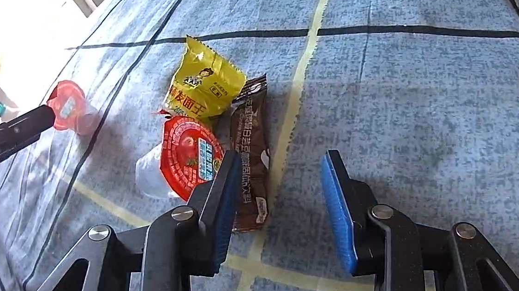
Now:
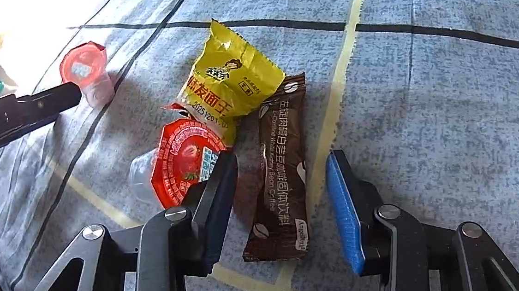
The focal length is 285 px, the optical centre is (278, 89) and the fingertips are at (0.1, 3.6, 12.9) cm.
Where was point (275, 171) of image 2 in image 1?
[240, 159]
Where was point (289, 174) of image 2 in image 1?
[254, 161]
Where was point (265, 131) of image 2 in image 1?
[234, 127]
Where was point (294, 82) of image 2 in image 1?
[257, 83]
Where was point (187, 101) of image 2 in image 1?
[170, 107]
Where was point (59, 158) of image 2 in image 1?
[64, 166]
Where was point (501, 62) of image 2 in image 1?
[454, 51]
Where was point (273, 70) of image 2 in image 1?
[238, 74]
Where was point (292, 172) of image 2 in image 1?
[257, 160]
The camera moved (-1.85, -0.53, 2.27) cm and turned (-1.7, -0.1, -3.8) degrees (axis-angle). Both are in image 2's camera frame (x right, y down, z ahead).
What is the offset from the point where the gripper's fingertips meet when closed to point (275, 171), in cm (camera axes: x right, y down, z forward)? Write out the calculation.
Match in image 1: (240, 159)
Lens distortion: small
Without the rotation = (240, 159) rotated by (1.7, 0.1, 3.8) degrees = (237, 147)
Parallax in x = 237 - 275 = -38 px
Pixels from centre = 237 - 278 = -41 px
Depth = (focal length * move right - pixels from centre * move ahead) / parallax = (285 * (-1.85) - (-41) * 2.27) / (-38) = (-527.25 - (-93.07)) / (-38) = -434.18 / (-38) = 11.4 cm
Right of the camera = (x - centre x) * depth / focal length = (275 - 278) * 11.4 / 285 = -0.1 cm
Down from the camera = (y - centre y) * depth / focal length = (171 - 89) * 11.4 / 285 = 3.3 cm
Offset = (right, down, depth) - fingertips = (-0.1, 3.3, 11.4) - (0.1, 3.6, 12.9) = (-0.2, -0.3, -1.5) cm
Between the fingers? yes
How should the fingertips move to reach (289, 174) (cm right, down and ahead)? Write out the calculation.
Match in image 1: (254, 161)
Lens distortion: small
Without the rotation = (254, 161) rotated by (1.7, 0.1, 3.8) degrees = (250, 150)
Parallax in x = 250 - 289 = -39 px
Pixels from centre = 250 - 278 = -28 px
Depth = (focal length * move right - pixels from centre * move ahead) / parallax = (285 * (-1.85) - (-28) * 2.27) / (-39) = (-527.25 - (-63.56)) / (-39) = -463.69 / (-39) = 11.9 cm
Right of the camera: about 0.5 cm
Down from the camera: about 3.7 cm
Offset = (right, down, depth) - fingertips = (0.5, 3.7, 11.9) - (0.1, 3.6, 12.9) = (0.4, 0.1, -1.0) cm
Between the fingers? yes
